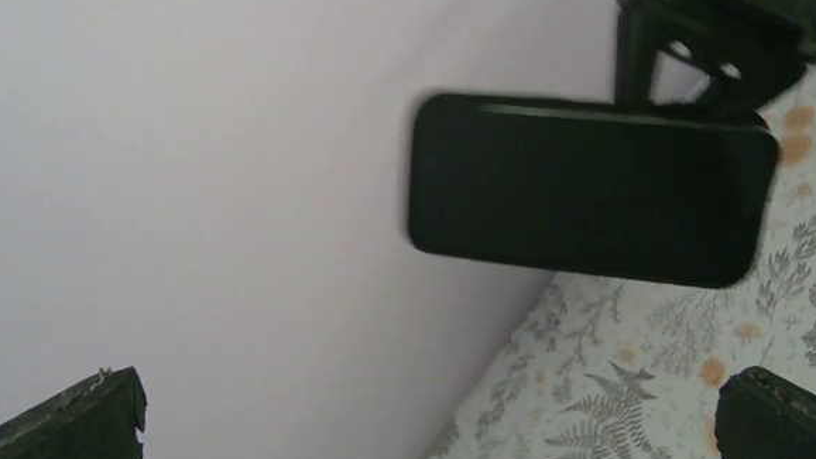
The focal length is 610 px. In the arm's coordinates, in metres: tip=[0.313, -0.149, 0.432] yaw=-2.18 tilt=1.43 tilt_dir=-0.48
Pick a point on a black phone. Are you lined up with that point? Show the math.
Black phone: at (590, 188)
Spot straight below the gripper: below the picture
Offset right in the picture: about 0.007 m
Offset up in the picture: about 0.150 m
Picture right, in the arm's axes = (cos(yaw), sin(yaw)) = (cos(-2.18), sin(-2.18)) = (-0.572, -0.820)
Picture up, in the arm's axes = (-sin(yaw), cos(yaw)) = (0.820, -0.572)
Move = offset right * picture right + offset up * picture up = 0.007 * (-0.572, -0.820) + 0.150 * (0.820, -0.572) = (0.119, -0.092) m
Goal = tip + move = (0.313, -0.149) + (0.119, -0.092) = (0.432, -0.241) m
Distance to move = sqrt(0.119^2 + (-0.092)^2) = 0.150 m
Lined up (within 0.02 m)? 0.150 >= 0.02, so no
